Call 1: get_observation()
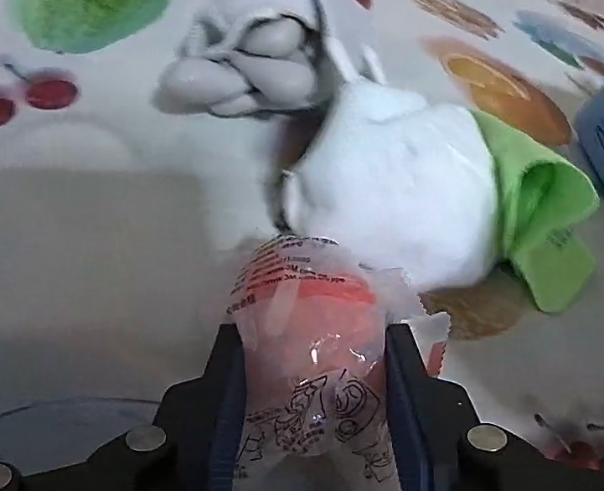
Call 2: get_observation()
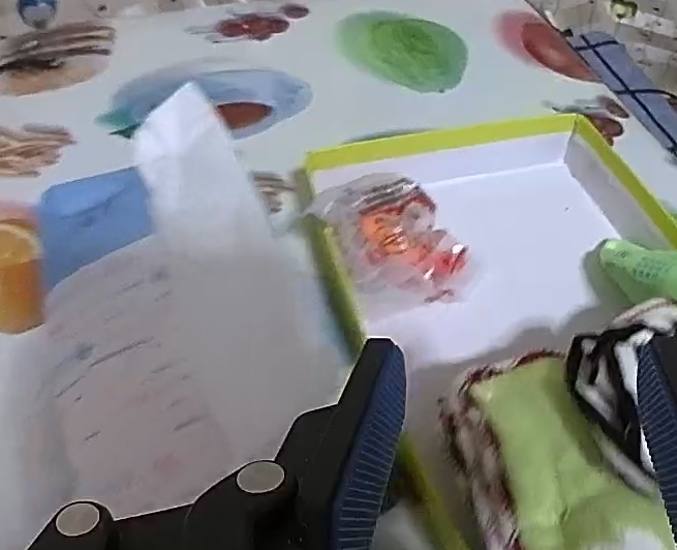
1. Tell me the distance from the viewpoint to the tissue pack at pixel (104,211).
211 millimeters
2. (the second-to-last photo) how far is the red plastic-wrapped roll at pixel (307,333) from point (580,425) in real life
101 millimeters
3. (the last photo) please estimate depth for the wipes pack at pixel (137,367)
173 millimeters
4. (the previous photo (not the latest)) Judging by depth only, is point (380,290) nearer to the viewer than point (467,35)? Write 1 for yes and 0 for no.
1
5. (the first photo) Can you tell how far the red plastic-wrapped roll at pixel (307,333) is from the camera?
112 millimeters
